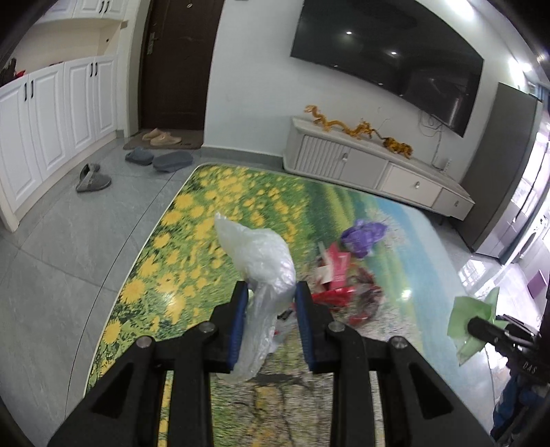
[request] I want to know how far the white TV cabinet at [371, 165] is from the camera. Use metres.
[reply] 1.182
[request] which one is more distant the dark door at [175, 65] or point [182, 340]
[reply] dark door at [175, 65]
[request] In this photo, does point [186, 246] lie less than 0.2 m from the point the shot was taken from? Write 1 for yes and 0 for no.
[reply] 0
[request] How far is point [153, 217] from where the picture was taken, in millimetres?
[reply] 933
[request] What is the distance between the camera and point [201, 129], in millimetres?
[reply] 1875
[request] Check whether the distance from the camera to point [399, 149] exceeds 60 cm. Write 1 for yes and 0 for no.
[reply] 1
